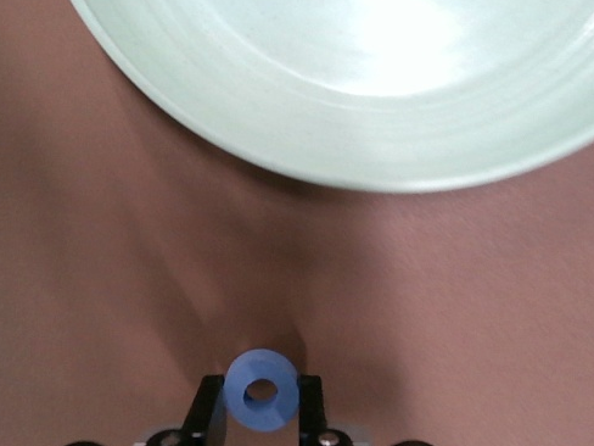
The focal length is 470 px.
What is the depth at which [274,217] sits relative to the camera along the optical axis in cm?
15.4

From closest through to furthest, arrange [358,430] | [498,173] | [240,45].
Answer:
1. [498,173]
2. [240,45]
3. [358,430]

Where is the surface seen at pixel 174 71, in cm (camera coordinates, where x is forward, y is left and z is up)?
(13.0, 3.4, 4.2)

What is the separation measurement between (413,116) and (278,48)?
1.77 inches

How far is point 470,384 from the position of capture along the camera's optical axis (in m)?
0.159

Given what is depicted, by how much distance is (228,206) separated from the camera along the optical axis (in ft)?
0.505

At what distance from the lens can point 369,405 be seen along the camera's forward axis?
0.162 meters

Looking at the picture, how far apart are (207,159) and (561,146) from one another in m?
0.101

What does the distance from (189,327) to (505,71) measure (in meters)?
0.128

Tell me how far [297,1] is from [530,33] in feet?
0.224

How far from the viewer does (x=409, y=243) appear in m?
0.153

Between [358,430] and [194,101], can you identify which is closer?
[194,101]

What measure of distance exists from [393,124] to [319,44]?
1.30 inches

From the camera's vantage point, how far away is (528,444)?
161mm

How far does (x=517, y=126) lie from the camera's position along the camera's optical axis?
128mm

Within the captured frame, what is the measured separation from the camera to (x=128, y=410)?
166mm

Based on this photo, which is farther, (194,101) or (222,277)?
(222,277)

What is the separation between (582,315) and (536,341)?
17 millimetres

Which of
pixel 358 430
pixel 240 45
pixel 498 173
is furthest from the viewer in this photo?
pixel 358 430

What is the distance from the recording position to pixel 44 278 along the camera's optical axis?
6.29 inches

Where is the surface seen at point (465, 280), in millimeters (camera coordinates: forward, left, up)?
(154, -55, -19)

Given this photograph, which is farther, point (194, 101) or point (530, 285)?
point (530, 285)

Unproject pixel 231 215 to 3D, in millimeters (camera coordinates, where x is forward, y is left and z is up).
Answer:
(154, 21, 3)
